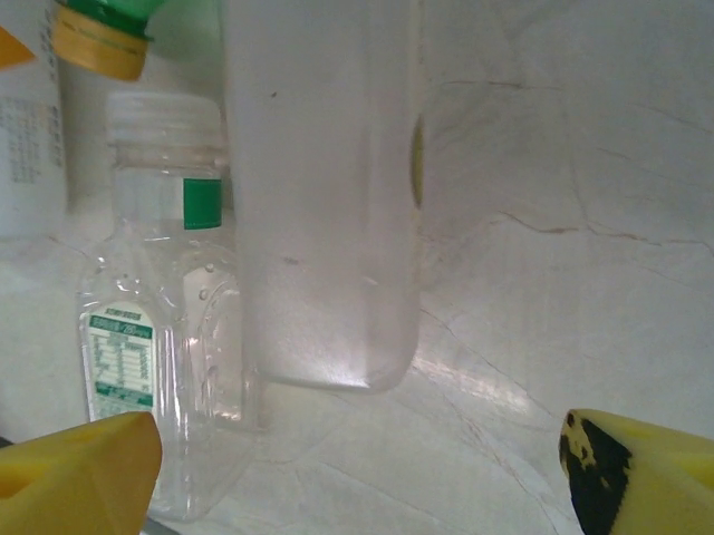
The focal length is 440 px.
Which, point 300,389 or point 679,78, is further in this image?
point 300,389

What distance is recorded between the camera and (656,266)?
15.4cm

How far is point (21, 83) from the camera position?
17.1cm

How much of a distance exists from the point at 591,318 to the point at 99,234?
229mm

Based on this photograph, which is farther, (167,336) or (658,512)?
(167,336)

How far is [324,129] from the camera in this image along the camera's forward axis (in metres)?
0.123

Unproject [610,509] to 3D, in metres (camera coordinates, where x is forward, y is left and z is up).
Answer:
(0.077, -0.046, -0.043)

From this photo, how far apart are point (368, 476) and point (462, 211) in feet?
0.434

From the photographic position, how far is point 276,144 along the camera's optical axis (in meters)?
0.126

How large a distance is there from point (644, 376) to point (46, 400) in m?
0.313

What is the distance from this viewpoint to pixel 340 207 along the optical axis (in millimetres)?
127

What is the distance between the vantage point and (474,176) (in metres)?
0.164

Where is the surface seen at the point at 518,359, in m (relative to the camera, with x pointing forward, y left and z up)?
(0.175, -0.067, -0.036)

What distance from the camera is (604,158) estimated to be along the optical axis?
15.1 centimetres

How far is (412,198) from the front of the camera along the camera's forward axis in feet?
0.433

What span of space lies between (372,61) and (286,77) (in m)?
0.024

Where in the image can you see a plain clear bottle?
(324,188)

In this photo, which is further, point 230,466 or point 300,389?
point 230,466
